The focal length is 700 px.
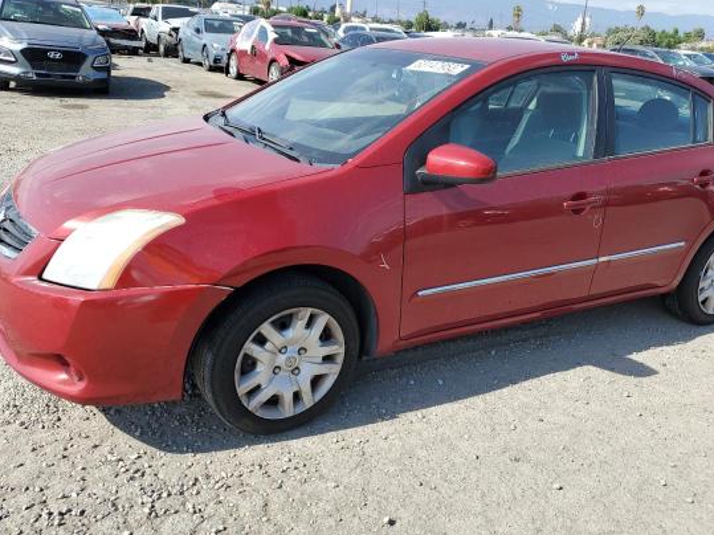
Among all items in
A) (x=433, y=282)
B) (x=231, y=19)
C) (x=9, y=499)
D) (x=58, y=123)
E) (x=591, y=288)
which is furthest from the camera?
(x=231, y=19)

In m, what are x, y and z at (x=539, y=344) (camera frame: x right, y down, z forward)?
(1.08, 0.46, 4.10)

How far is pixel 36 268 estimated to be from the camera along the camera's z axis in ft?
8.69

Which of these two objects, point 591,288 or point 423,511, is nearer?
point 423,511

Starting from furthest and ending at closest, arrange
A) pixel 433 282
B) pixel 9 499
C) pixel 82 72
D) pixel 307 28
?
1. pixel 307 28
2. pixel 82 72
3. pixel 433 282
4. pixel 9 499

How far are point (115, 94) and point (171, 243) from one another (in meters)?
11.5

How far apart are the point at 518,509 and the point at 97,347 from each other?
1.72m

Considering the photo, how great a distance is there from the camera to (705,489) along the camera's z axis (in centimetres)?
292

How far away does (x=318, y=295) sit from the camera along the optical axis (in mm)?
2926

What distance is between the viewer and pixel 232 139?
11.5ft

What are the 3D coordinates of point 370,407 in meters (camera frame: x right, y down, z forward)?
(0.06, 0.67, 3.34)

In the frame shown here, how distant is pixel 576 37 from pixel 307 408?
55.1 m

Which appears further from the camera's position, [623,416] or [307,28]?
[307,28]

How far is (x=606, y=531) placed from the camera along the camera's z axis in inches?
104

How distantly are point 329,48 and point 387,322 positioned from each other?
44.2 feet

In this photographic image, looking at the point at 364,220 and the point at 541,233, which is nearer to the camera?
the point at 364,220

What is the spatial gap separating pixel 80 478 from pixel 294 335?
98 centimetres

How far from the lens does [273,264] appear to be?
2781mm

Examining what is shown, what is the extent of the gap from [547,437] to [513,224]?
1.02 m

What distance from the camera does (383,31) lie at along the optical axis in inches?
1042

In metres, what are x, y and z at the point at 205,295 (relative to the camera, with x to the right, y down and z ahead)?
(-0.57, 0.11, 2.67)

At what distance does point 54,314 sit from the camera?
101 inches

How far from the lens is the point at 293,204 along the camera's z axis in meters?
2.84
